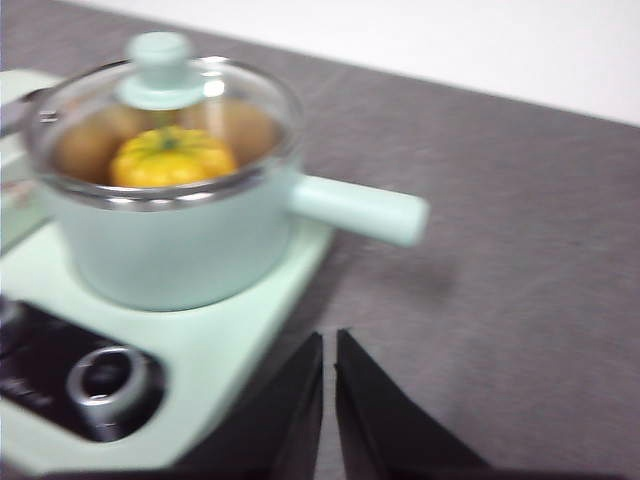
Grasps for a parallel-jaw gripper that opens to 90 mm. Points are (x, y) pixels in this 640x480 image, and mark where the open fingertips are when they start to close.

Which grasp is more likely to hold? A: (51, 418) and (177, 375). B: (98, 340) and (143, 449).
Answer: A

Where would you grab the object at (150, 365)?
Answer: [[31, 415], [193, 369]]

